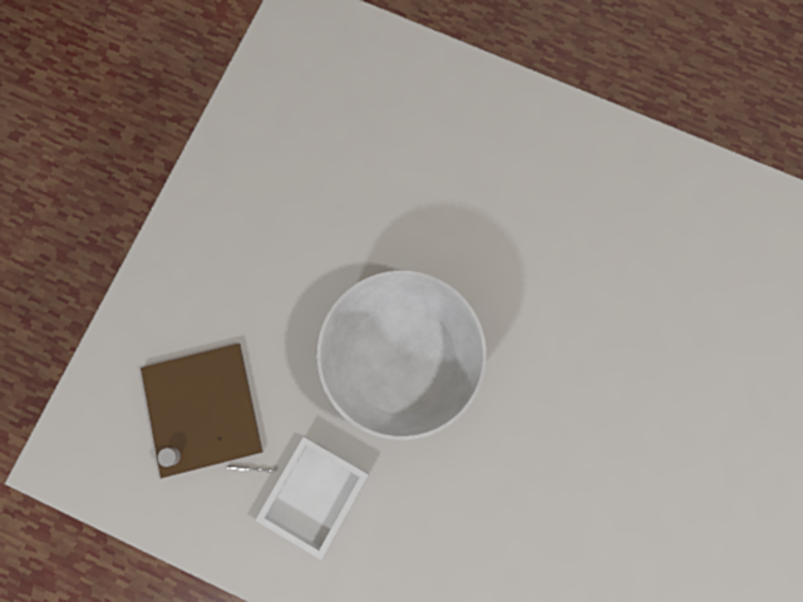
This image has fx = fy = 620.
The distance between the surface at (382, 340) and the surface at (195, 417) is 0.267 m.
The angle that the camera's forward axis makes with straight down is 10°.
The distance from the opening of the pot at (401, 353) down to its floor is 0.080 m.
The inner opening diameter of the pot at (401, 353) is 0.200 m.
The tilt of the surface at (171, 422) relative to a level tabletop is 0°.
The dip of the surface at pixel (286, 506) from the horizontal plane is 0°.
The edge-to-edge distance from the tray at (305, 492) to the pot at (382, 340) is 0.058 m.
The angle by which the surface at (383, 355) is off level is 0°.
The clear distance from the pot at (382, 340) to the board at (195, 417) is 0.116 m.
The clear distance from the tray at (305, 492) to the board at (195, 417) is 0.039 m.
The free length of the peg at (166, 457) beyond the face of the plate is 0.018 m.
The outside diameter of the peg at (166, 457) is 0.022 m.
